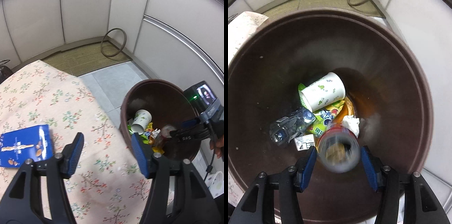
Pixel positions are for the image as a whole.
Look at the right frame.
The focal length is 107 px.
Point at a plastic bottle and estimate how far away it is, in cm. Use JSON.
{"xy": [290, 125], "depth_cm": 21.1}
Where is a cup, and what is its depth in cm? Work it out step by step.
Location: (324, 91)
Edge pixels: (317, 80), (327, 105)
Span in the image = √((327 - 317)² + (105 - 80)²) = 27 px
Physical span ≈ 5.9 cm
Depth = focal length · physical span / span in the image = 107 · 5.9 / 27 = 23.4 cm
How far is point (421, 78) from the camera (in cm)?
7.0
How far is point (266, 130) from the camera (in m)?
0.176
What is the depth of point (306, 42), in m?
0.117
